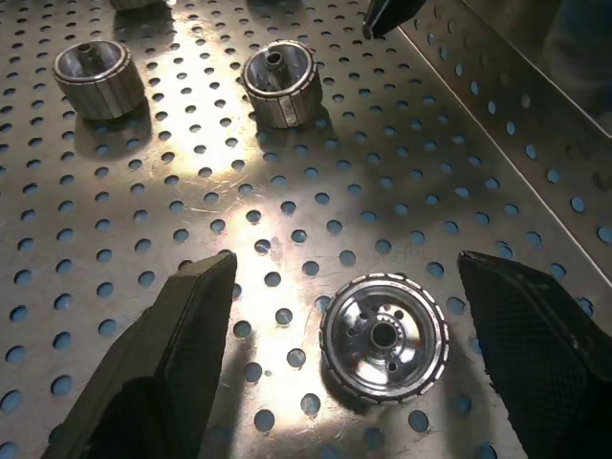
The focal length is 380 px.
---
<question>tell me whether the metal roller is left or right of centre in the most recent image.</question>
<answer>Left.</answer>
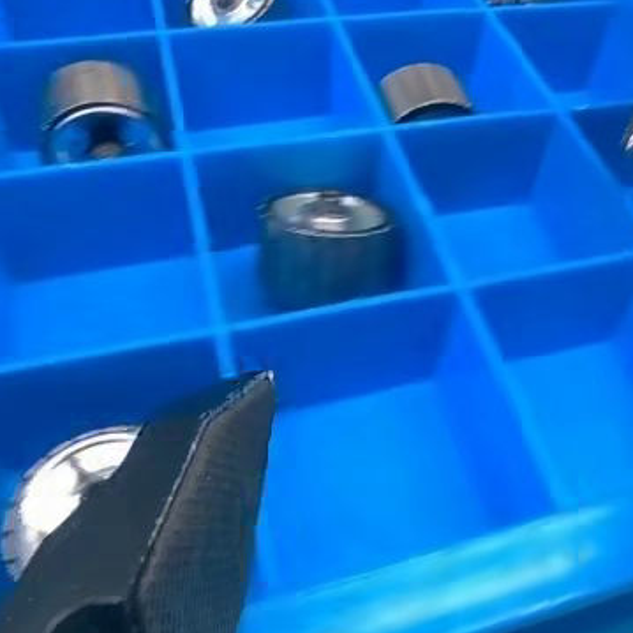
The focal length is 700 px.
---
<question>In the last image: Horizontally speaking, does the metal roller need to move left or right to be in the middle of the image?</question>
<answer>Left.</answer>
